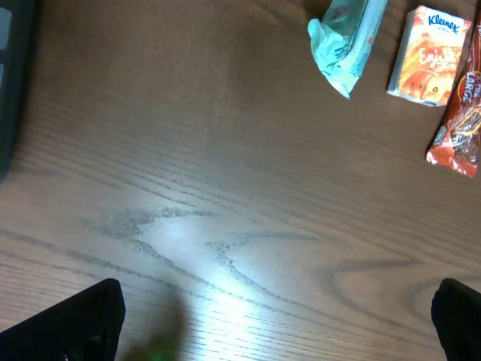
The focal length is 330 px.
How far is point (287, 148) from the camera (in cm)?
30.8
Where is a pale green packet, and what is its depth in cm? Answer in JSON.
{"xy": [342, 35], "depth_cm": 26.3}
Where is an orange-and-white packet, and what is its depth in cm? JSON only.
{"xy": [422, 79], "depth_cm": 28.3}
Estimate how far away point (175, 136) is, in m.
0.29
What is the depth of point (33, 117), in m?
0.28
